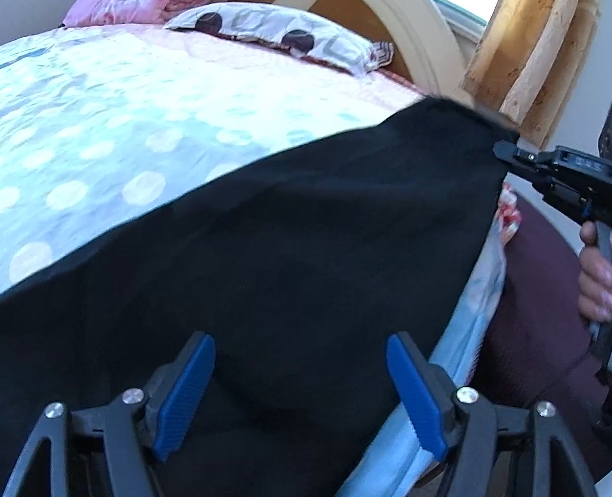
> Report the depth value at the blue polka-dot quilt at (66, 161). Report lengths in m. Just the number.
0.172
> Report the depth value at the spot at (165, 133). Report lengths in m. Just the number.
0.220
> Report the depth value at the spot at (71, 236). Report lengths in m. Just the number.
0.133
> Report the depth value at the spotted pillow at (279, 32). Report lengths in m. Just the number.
0.590
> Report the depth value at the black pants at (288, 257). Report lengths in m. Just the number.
0.147
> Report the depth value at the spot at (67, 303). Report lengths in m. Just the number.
0.097
